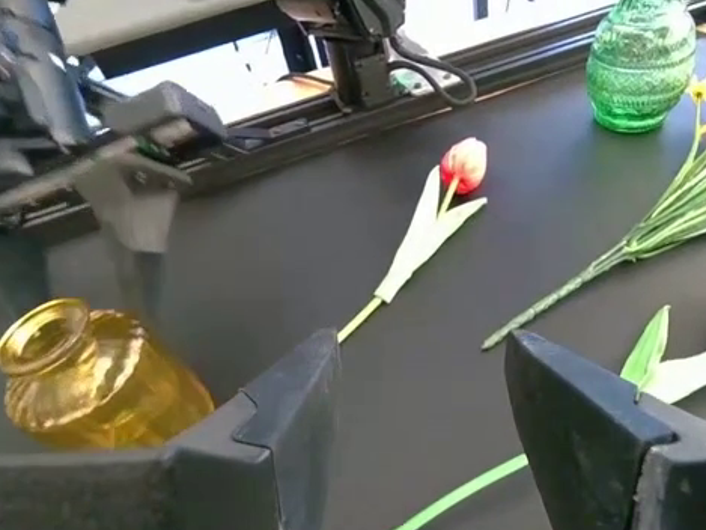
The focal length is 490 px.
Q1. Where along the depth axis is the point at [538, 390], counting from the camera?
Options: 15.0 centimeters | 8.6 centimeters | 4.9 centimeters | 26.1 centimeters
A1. 8.6 centimeters

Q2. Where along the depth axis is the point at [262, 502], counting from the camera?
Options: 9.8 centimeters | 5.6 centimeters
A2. 5.6 centimeters

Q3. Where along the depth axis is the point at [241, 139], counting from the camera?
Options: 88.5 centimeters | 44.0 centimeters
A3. 44.0 centimeters

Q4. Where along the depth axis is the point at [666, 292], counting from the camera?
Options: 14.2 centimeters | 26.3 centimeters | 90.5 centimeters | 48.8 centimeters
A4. 26.3 centimeters

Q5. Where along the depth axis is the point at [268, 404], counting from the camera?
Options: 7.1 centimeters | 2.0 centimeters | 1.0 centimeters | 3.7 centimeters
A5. 7.1 centimeters

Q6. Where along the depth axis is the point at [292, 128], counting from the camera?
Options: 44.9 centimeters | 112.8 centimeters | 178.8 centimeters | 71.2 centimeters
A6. 44.9 centimeters

